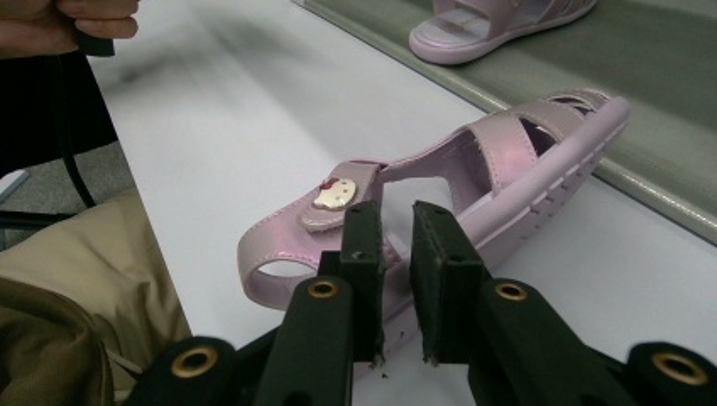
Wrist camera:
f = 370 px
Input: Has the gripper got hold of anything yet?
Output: No, its jaws are open with a gap between them, and nothing appears to be clamped there.
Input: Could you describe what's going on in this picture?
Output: A black two-jawed gripper reaches toward a shiny pinkish-purple child's sandal tipped on its side, which has a white cat-face decoration on its strap. Part of a similar sandal shows at the top of the view. At the left, someone's hand holds a dark object, and tan and brown fabric is visible below it.
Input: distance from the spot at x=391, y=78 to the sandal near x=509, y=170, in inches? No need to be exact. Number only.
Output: 7
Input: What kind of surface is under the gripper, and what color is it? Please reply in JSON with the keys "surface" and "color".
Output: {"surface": "smooth flat tabletop", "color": "white"}
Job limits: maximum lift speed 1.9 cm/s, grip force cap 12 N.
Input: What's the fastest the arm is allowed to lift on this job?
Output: The maximum lift speed is 1.9 cm/s.
